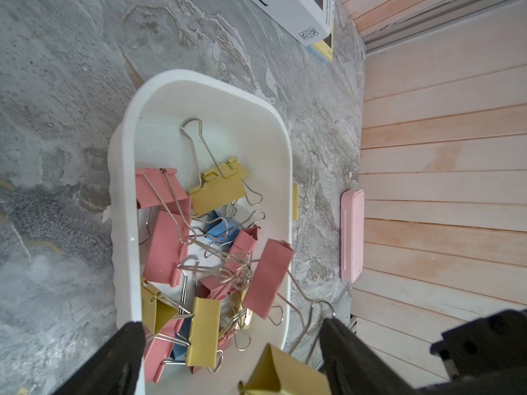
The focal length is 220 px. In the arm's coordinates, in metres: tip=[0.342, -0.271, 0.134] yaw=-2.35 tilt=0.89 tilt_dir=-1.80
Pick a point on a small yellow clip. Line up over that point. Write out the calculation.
Small yellow clip: pixel (206, 320)
Going straight down, the gripper lands at: (139, 273)
Offset right in the image ~ 0.058 m
Offset up in the image ~ -0.054 m
Image right, in the arm's axes = (cos(yaw), sin(yaw)) = (cos(-2.35), sin(-2.35)) = (-0.703, -0.711)
Image up, in the arm's axes = (-sin(yaw), cos(yaw)) = (0.711, -0.703)
Move = offset right * image right + offset up * image up = 0.058 * (-0.703, -0.711) + (-0.054) * (0.711, -0.703) = (-0.079, -0.003) m
Goal = tip + move = (0.342, -0.271) + (-0.079, -0.003) = (0.263, -0.274) m
Length of the move = sqrt((-0.079)**2 + (-0.003)**2) = 0.079 m
Lined up before moving (within 0.02 m)? 0.079 >= 0.02, so no
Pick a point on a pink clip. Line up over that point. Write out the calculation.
Pink clip: pixel (276, 258)
Going straight down, the gripper lands at: (139, 273)
Offset right in the image ~ 0.076 m
Offset up in the image ~ 0.007 m
Image right, in the arm's axes = (cos(yaw), sin(yaw)) = (cos(-2.35), sin(-2.35)) = (-0.703, -0.711)
Image up, in the arm's axes = (-sin(yaw), cos(yaw)) = (0.711, -0.703)
Move = offset right * image right + offset up * image up = 0.076 * (-0.703, -0.711) + 0.007 * (0.711, -0.703) = (-0.048, -0.059) m
Goal = tip + move = (0.342, -0.271) + (-0.048, -0.059) = (0.294, -0.330) m
Length of the move = sqrt((-0.048)**2 + (-0.059)**2) = 0.076 m
Lined up before moving (within 0.02 m)? 0.076 >= 0.02, so no
